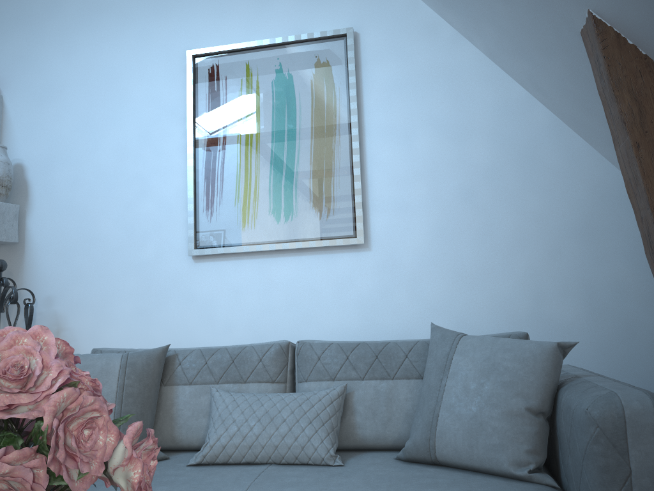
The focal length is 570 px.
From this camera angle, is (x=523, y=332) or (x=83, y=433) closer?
(x=83, y=433)

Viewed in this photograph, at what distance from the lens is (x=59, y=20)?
3488 millimetres

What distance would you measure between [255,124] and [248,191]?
1.23 ft

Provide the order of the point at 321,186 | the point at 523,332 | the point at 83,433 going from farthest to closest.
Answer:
1. the point at 321,186
2. the point at 523,332
3. the point at 83,433

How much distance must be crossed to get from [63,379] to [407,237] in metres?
2.55

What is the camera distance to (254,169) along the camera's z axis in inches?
121

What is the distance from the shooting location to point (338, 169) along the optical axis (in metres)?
2.98

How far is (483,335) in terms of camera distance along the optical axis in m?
2.02

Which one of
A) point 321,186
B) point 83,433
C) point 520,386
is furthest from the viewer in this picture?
point 321,186

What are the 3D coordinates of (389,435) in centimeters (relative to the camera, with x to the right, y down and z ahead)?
(23, 71, 210)

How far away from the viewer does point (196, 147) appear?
10.4ft

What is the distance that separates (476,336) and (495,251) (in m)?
0.90

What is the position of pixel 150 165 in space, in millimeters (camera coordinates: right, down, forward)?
(-1010, -458, 3239)

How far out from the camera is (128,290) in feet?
10.4

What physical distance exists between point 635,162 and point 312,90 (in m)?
1.71

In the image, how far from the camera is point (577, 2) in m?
2.00

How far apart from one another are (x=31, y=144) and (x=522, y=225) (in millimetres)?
2859

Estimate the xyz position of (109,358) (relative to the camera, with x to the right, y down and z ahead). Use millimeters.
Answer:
(-860, 448, 2240)

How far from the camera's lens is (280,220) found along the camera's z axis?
9.87 feet

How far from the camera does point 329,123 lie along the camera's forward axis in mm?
3025

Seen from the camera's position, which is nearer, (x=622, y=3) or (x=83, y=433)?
(x=83, y=433)

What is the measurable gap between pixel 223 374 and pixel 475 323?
4.11 feet

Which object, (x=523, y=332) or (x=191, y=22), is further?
(x=191, y=22)
